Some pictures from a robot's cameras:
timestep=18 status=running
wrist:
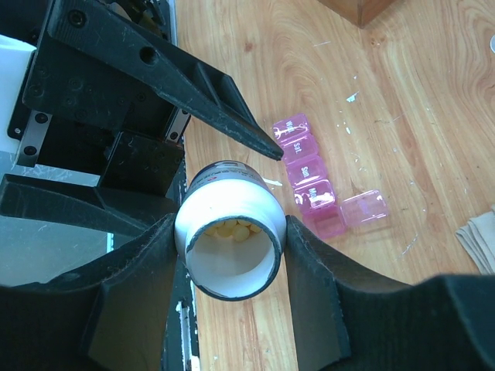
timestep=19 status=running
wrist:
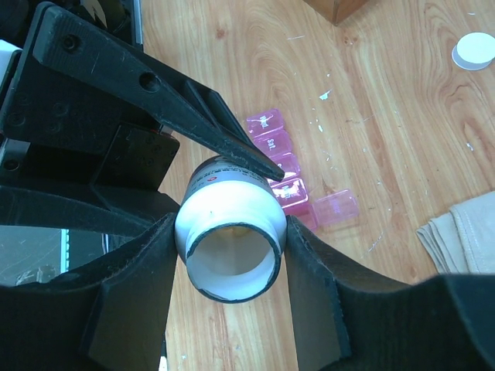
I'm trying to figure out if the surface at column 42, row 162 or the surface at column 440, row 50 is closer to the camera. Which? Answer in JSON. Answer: {"answer": "surface at column 42, row 162"}
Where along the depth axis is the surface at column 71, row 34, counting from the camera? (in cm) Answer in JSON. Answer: {"answer_cm": 11.6}
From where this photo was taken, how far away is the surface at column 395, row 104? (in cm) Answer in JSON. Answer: {"answer_cm": 33.5}
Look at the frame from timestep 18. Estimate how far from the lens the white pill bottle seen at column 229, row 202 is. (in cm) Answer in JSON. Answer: {"answer_cm": 11.9}
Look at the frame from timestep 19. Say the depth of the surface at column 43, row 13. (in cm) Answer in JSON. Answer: {"answer_cm": 11.6}
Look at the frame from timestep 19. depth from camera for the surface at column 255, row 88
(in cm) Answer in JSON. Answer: {"answer_cm": 37.7}
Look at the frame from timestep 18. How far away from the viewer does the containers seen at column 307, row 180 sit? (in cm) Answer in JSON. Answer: {"answer_cm": 31.8}
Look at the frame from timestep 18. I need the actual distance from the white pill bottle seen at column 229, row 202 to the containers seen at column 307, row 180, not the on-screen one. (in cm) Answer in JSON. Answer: {"answer_cm": 21.1}
